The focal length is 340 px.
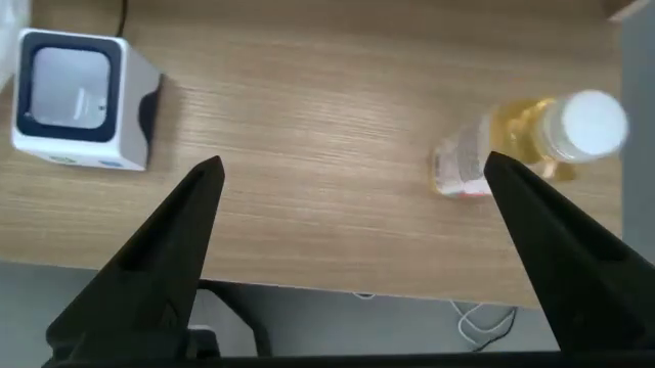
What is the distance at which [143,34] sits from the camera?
36.1 cm

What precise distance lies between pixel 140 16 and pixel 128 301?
39.6cm

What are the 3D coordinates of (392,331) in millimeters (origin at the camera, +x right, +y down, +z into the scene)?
(211, 470, 1046)

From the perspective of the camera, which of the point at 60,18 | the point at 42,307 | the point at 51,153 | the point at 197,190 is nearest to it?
the point at 197,190

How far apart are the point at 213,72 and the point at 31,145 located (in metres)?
0.17

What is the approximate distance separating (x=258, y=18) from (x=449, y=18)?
0.724ft

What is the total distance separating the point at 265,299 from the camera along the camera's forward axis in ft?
3.39

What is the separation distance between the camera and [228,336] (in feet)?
2.76

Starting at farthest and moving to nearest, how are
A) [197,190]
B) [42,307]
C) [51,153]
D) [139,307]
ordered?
[42,307] → [51,153] → [197,190] → [139,307]

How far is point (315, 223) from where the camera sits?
1.123ft

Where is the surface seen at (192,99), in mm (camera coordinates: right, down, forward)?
(-141, -88, 354)

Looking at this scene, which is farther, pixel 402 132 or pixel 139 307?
pixel 402 132

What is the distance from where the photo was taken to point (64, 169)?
0.33m

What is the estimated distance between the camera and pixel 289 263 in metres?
0.34

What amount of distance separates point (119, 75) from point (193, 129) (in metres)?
0.08

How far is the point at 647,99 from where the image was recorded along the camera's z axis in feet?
4.03

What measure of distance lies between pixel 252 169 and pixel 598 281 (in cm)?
30.8

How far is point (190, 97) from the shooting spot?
1.162ft

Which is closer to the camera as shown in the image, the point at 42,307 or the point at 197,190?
the point at 197,190

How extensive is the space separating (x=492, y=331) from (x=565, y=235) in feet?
3.94

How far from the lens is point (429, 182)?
0.36m

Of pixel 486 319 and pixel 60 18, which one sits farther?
pixel 486 319

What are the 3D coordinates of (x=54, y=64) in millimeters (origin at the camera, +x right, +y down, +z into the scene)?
(-234, -102, 286)
